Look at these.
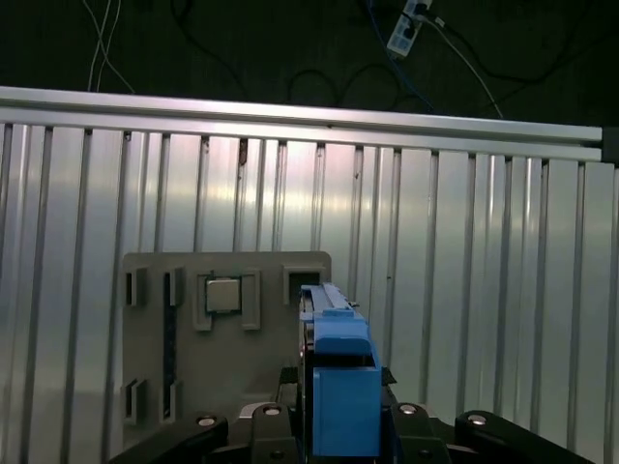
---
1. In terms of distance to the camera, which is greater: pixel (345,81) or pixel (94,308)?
pixel (345,81)
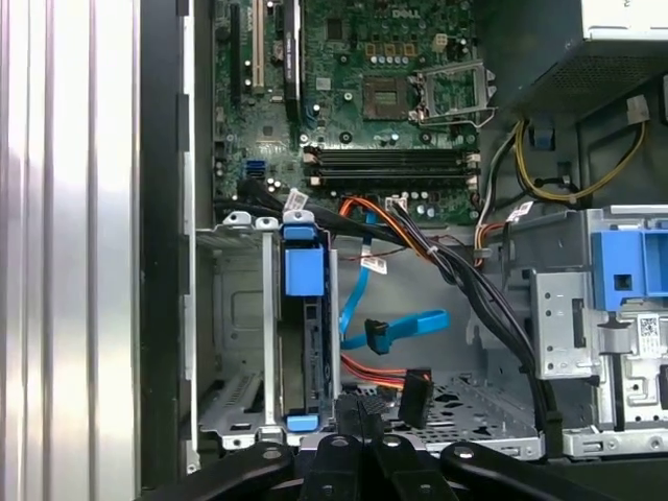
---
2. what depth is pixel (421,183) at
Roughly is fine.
15 inches
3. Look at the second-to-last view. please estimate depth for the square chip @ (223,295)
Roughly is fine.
15 inches
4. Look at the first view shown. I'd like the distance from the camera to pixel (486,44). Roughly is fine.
50 inches
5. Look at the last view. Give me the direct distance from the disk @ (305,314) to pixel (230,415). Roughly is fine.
3 inches
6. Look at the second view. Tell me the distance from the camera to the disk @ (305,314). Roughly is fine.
9 inches
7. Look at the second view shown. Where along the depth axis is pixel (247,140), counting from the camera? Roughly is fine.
15 inches
